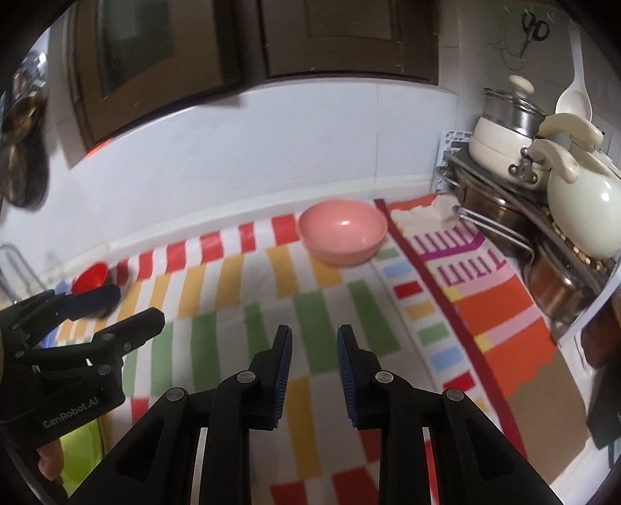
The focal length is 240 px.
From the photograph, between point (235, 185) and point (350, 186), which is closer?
point (235, 185)

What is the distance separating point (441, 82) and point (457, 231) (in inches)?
12.01

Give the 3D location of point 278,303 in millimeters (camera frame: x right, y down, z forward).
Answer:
(-43, 44, 285)

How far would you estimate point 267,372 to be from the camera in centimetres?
8.0

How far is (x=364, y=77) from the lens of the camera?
295 mm

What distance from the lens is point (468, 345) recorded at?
0.222 metres

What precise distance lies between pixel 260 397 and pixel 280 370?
16 mm

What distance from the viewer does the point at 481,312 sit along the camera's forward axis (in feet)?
0.819

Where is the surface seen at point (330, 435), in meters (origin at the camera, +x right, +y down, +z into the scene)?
(0.015, 0.151, 0.177)

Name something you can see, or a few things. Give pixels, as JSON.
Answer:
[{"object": "green plate", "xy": [83, 454]}]

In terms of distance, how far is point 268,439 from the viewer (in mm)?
174

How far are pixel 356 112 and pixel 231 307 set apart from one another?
33.2 centimetres

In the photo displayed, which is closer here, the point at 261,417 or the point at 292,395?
the point at 261,417

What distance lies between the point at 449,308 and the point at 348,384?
0.791ft

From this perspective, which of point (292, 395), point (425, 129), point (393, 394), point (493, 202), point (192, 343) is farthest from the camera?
point (425, 129)

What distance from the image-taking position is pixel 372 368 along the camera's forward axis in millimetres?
77

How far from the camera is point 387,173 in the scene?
394 millimetres

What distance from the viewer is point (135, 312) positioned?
0.937 ft
